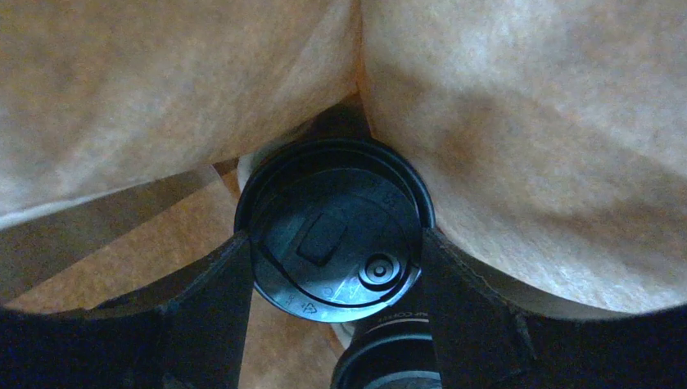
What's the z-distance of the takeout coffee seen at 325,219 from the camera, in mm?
141 millimetres
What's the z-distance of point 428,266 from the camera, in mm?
131 millimetres
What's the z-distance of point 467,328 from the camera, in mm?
92 millimetres
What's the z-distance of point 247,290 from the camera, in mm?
124 millimetres
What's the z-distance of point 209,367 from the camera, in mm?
90 millimetres
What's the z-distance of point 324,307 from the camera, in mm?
147 millimetres
